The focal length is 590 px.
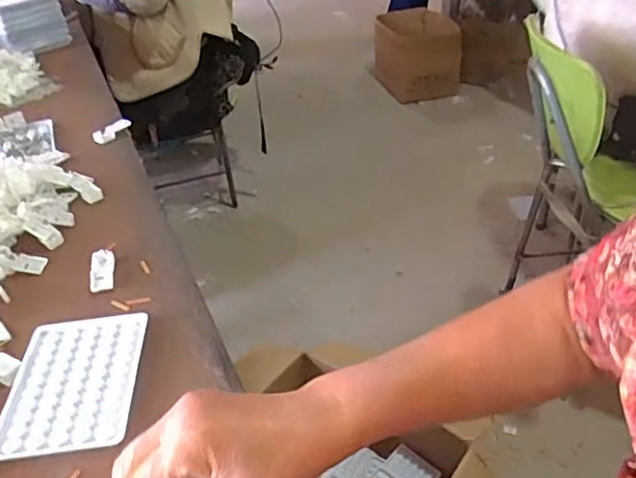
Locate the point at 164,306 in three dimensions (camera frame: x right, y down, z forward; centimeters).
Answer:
(-13.8, 6.1, 53.2)

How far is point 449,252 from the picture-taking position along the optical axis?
190.1 centimetres

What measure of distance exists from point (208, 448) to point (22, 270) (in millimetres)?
381

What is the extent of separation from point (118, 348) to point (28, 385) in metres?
0.07

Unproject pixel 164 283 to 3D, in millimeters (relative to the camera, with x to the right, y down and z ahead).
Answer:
(-145, 42, 560)

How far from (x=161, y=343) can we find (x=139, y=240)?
0.16 m

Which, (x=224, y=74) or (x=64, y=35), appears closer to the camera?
(x=64, y=35)

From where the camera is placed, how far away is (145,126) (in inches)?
75.17

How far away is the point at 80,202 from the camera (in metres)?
0.69

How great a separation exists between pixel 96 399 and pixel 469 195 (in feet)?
5.87

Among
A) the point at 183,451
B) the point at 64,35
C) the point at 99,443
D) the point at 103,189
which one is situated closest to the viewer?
the point at 183,451

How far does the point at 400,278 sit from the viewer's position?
1719mm

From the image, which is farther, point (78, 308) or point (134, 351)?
point (78, 308)

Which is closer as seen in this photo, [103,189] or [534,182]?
[103,189]

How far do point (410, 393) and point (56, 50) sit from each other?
109.4cm

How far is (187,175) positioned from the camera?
81.94 inches

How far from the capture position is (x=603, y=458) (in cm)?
114.9

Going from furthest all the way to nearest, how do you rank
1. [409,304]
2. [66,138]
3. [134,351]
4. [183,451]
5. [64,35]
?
[409,304]
[64,35]
[66,138]
[134,351]
[183,451]

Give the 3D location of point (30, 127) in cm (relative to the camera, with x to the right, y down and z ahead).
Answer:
(-42.6, -16.5, 87.9)

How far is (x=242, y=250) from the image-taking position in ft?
6.68

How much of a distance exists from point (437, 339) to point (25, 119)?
2.572 ft

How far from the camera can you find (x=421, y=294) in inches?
67.33

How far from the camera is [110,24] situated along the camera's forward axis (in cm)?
155.9
